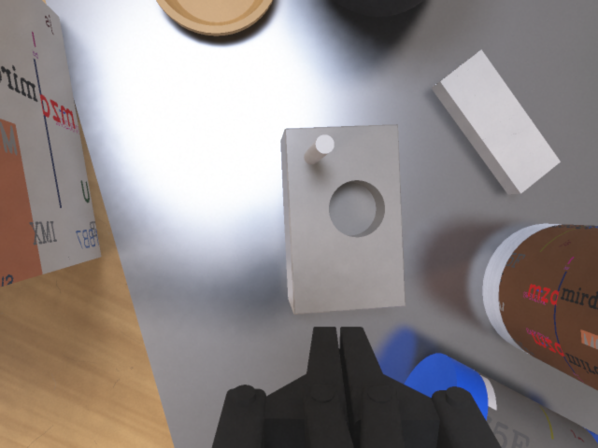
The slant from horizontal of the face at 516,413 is 47 degrees.
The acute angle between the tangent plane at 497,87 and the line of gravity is 90 degrees.
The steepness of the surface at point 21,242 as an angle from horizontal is 90 degrees.
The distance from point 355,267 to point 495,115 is 101 mm.
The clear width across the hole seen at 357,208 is 23 mm.
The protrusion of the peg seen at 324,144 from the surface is 35 mm.
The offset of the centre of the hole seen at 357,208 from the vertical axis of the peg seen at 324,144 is 28 mm.
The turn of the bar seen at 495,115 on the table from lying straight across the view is 52 degrees.
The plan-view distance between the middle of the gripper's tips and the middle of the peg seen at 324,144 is 61 mm.
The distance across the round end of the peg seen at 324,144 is 6 mm.
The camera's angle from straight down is 6 degrees.
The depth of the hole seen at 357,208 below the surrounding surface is 14 mm.
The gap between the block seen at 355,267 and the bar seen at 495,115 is 36 mm.
